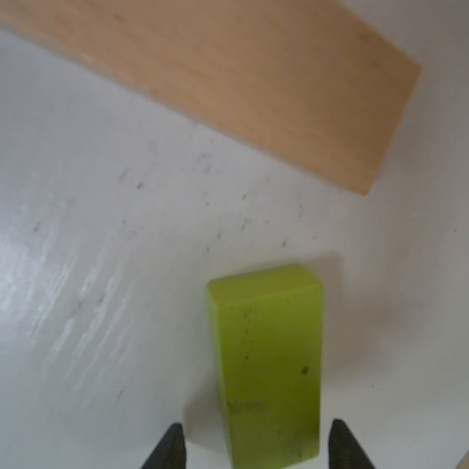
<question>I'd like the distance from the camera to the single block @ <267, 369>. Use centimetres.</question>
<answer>8.3 centimetres</answer>
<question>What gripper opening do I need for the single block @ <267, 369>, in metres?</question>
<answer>0.030 metres</answer>
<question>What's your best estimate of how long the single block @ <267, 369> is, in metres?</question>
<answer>0.058 metres</answer>
